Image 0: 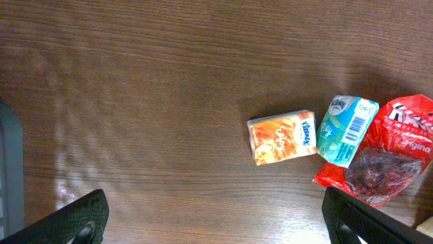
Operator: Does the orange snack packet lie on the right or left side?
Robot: Right.
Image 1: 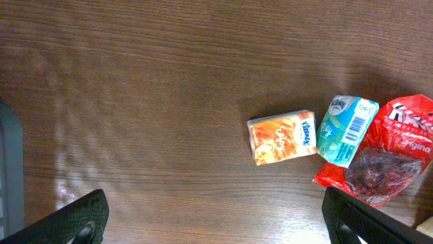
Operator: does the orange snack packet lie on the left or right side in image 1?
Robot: Right.
